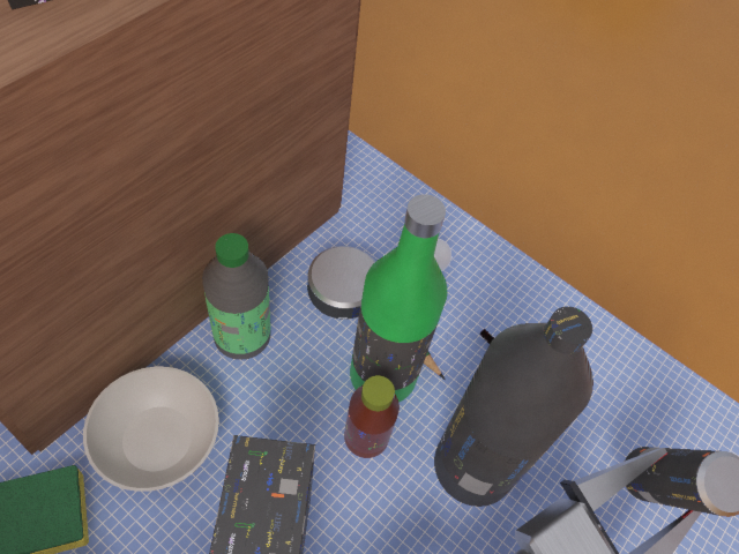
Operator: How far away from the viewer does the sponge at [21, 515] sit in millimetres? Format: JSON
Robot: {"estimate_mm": 665}
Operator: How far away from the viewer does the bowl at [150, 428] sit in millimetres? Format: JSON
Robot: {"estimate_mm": 743}
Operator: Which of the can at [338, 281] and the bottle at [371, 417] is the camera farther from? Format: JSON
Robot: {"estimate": "can"}
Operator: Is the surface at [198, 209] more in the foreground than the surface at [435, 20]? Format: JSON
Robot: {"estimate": true}
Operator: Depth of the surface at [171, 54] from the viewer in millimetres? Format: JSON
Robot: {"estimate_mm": 515}
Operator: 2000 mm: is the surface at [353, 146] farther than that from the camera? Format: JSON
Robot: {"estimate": false}
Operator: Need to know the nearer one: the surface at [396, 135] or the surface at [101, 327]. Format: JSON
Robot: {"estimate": "surface at [101, 327]"}
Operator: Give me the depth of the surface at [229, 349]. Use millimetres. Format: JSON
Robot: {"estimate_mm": 779}
